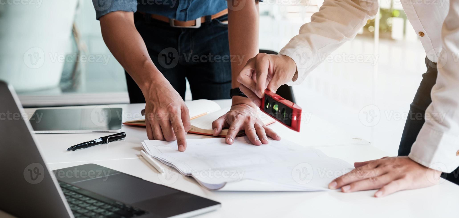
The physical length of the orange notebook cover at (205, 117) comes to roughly 373 mm.
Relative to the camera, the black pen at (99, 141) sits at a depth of 1096 mm.
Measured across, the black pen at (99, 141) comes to 13 mm.
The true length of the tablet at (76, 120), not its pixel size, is 223 mm.
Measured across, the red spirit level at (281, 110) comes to 42 mm.
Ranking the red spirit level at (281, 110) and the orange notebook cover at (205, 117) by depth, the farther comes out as the orange notebook cover.
